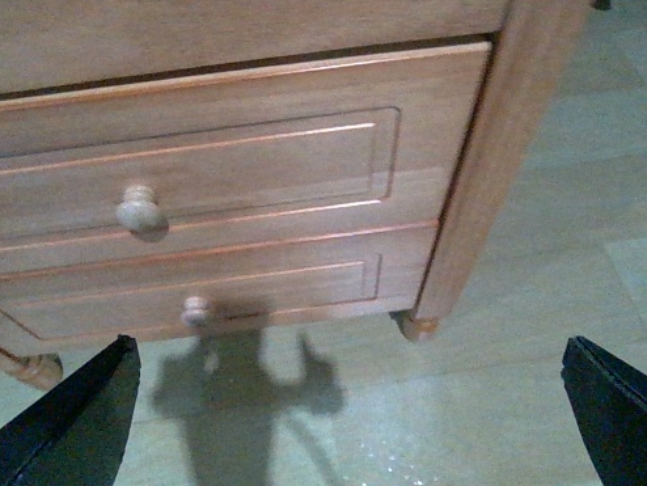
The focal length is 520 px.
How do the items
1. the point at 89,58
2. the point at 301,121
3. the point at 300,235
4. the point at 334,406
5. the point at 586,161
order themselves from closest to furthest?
1. the point at 89,58
2. the point at 301,121
3. the point at 300,235
4. the point at 334,406
5. the point at 586,161

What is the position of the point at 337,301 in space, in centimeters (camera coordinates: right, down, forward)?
(1.2, 5.2, 46.2)

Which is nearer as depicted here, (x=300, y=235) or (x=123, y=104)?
(x=123, y=104)

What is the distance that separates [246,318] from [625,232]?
19.11 inches

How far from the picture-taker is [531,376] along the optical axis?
1.856ft

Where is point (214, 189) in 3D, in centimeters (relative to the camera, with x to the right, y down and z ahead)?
(-6.2, -3.0, 29.4)

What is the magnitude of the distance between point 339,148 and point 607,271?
482mm

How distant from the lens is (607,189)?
0.687 meters

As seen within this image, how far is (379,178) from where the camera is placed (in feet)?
1.021

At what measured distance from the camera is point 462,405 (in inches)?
21.75

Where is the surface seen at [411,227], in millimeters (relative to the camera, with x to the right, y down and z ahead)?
(60, -11, 361)

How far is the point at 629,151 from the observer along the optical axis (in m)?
0.720

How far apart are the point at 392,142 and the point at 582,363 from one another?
20.4cm

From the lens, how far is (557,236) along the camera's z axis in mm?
651

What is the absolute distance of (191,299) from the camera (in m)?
0.408

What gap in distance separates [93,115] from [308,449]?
41.2cm

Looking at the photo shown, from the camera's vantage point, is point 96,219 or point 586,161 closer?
point 96,219

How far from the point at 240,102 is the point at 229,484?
418 millimetres

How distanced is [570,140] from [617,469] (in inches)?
28.74

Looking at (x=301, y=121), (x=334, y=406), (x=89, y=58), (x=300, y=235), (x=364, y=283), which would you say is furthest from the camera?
(x=334, y=406)

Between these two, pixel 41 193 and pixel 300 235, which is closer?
pixel 41 193

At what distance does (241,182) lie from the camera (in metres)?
0.293

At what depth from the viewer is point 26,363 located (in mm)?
510
